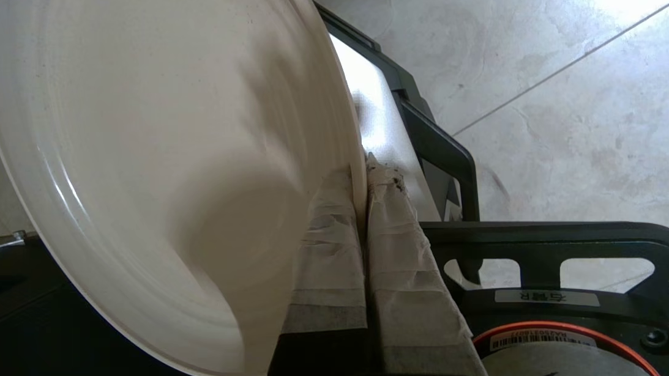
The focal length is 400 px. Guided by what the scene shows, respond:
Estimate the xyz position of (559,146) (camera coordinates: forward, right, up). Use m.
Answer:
(0.570, 0.320, 0.059)

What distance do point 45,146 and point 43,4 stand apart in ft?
0.212

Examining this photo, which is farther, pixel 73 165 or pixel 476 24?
pixel 476 24

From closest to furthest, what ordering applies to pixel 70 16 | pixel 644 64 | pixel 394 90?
pixel 70 16 → pixel 394 90 → pixel 644 64

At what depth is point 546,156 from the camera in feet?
1.907

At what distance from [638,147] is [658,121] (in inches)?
1.52

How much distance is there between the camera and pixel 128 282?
0.200m

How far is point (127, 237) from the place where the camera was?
0.204m

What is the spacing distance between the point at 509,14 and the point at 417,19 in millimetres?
121

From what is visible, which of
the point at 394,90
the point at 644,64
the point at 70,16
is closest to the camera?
the point at 70,16

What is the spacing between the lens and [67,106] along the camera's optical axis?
0.616 ft

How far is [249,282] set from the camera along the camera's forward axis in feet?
0.625

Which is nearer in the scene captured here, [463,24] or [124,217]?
[124,217]

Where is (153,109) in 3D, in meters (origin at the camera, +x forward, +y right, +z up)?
(0.188, -0.086, 0.037)

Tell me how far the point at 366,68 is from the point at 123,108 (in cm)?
25.8

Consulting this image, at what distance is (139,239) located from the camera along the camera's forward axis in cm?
20.4

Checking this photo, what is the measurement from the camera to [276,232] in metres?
0.182

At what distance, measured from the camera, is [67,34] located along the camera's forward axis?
17.4 cm

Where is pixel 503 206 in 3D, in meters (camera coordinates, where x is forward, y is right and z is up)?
(0.628, 0.266, -0.029)

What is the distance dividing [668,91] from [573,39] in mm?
133

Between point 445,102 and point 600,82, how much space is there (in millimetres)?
198

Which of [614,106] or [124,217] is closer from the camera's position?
[124,217]

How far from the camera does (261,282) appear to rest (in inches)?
7.37
